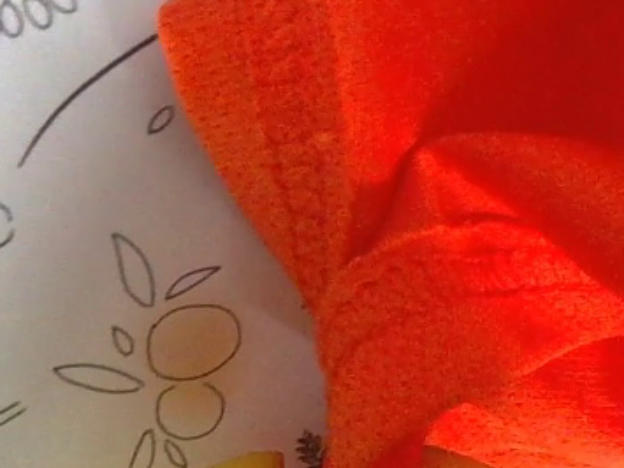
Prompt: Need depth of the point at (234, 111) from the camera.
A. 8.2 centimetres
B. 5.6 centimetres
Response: A

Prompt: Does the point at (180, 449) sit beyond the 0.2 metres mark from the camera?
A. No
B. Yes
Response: A

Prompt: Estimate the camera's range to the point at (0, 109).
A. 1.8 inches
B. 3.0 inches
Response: B

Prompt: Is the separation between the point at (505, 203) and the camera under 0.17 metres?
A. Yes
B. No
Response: A

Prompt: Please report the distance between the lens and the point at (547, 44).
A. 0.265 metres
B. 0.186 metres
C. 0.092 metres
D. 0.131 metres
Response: C

